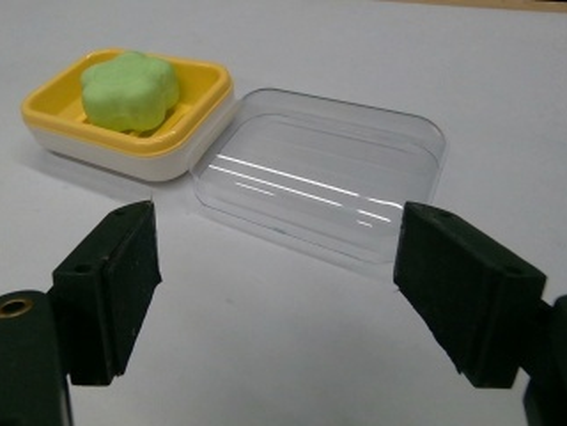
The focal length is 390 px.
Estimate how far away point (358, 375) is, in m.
0.154
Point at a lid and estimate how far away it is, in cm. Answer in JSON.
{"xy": [316, 164], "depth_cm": 23.6}
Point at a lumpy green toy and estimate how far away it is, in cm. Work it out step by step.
Pixel: (130, 84)
Endpoints: (82, 91), (178, 91)
Size in pixels = 178 - 82 = 96 px
Physical size ≈ 6.0 cm
Distance from the camera = focal length · physical size / size in pixels = 390 · 6.0 / 96 = 24.4 cm
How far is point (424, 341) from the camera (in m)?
0.159
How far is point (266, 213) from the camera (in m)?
0.215
